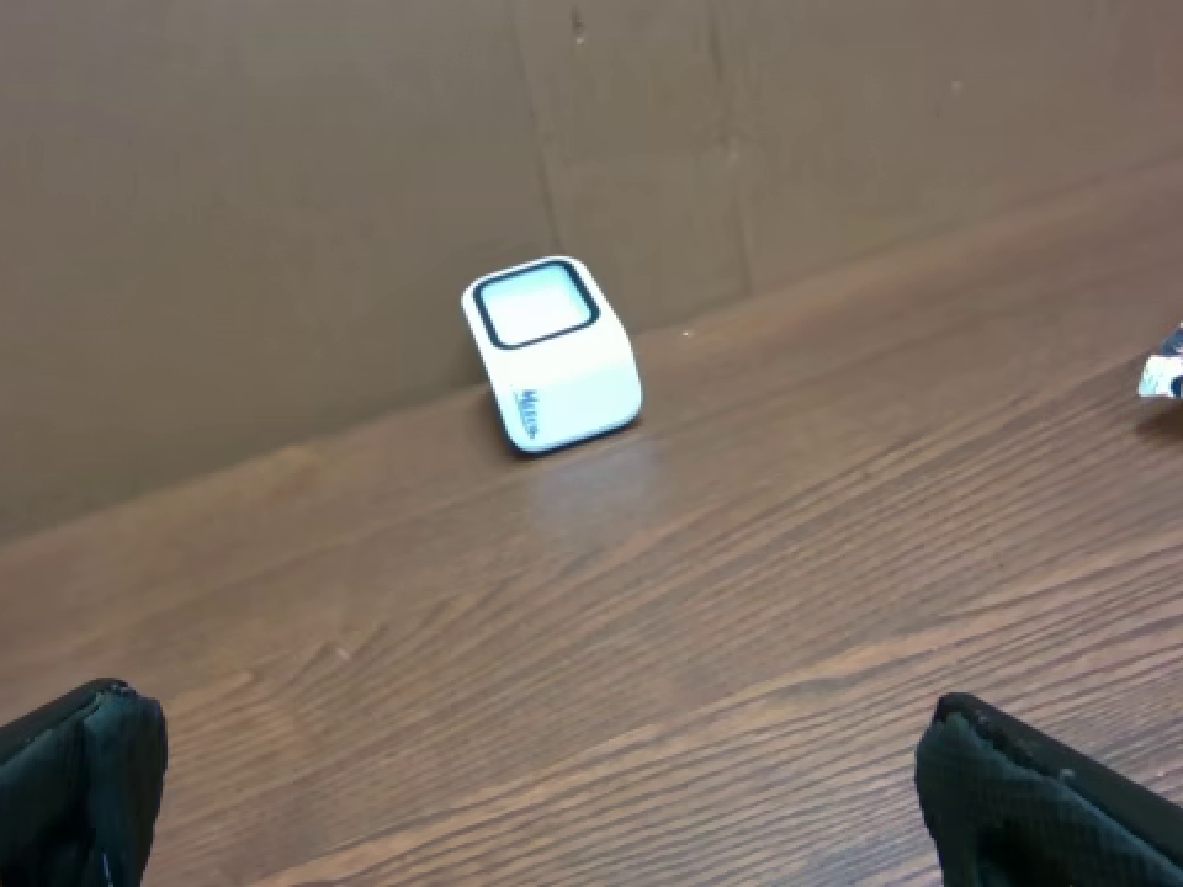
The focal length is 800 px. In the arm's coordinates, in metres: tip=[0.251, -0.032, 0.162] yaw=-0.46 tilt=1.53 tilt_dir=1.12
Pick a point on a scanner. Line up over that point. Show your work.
Scanner: at (550, 356)
Spot straight below the gripper: below the image
Error right in the image: about -0.016 m
Error up in the image: about 0.385 m
Image right, in the arm's axes = (cos(yaw), sin(yaw)) = (cos(-0.46), sin(-0.46)) = (0.896, -0.444)
Image up, in the arm's axes = (-sin(yaw), cos(yaw)) = (0.444, 0.896)
Move = error right * image right + error up * image up = -0.016 * (0.896, -0.444) + 0.385 * (0.444, 0.896) = (0.157, 0.352) m
New position = tip + move = (0.251, -0.032) + (0.157, 0.352) = (0.408, 0.320) m
Length of the move = sqrt(0.157^2 + 0.352^2) = 0.385 m
Lined up already (within 0.02 m)? 0.385 >= 0.02, so no
